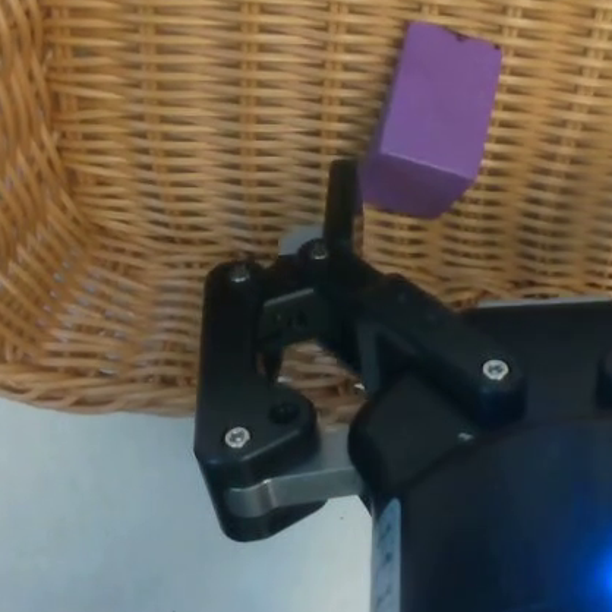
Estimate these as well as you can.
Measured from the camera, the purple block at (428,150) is 25.7 cm away.
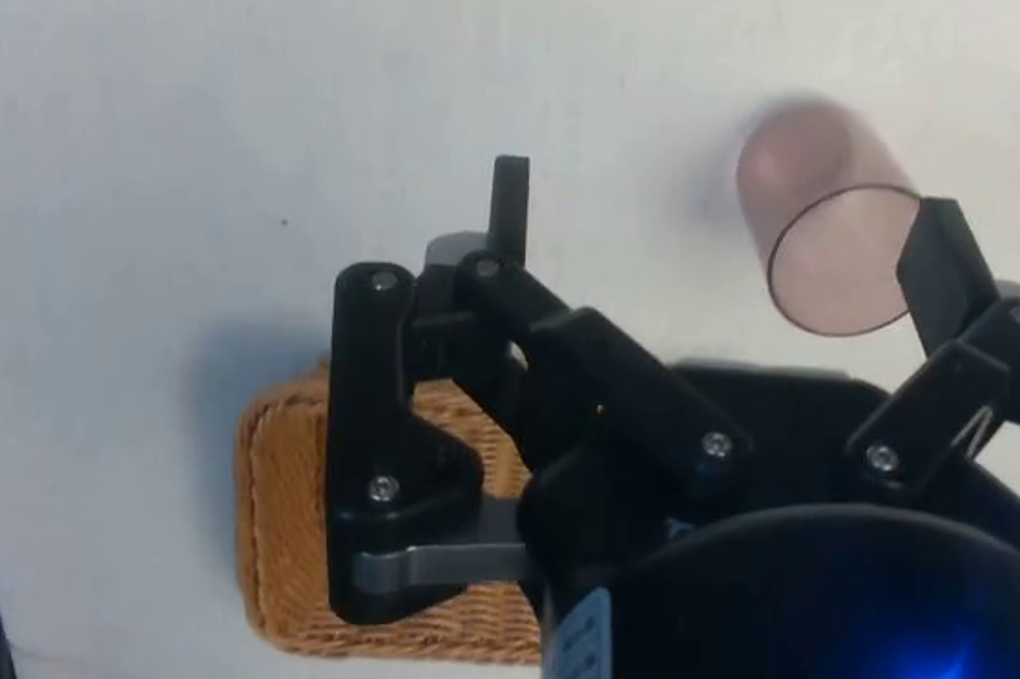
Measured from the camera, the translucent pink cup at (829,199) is 42.2 cm away.
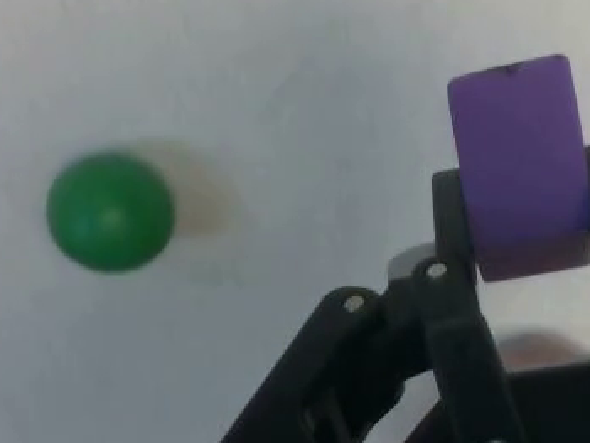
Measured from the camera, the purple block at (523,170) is 19.7 cm away.
